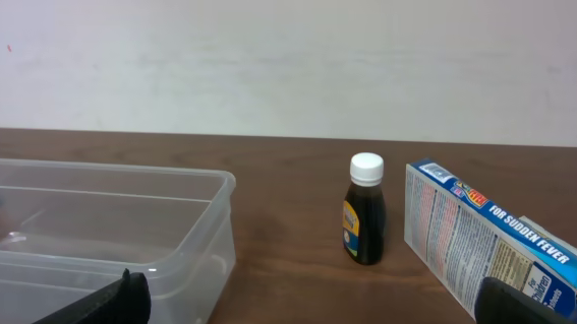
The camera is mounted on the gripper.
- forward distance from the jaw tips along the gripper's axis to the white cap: 7.7 inches
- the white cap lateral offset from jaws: right by 1.8 inches
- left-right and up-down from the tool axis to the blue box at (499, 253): right by 5.1 inches; down by 2.7 inches
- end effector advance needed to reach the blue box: 4.5 inches
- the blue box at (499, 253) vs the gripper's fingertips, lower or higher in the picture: higher
